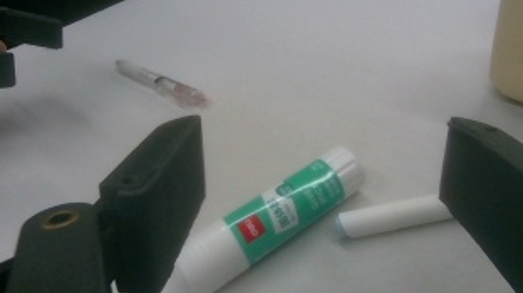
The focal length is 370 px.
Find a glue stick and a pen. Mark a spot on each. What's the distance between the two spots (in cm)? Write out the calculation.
Glue stick: at (227, 248), depth ≈ 15.6 cm
Pen: at (190, 97), depth ≈ 29.4 cm
Offset across the image ≈ 8.9 cm
Depth offset = 29.4 − 15.6 = 13.8 cm
Total distance = √(offset across the image² + depth offset²) = √(8.9² + 13.8²) = 16.4 cm
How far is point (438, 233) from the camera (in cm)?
16.8
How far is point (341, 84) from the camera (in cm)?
27.6
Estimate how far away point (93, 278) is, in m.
0.050
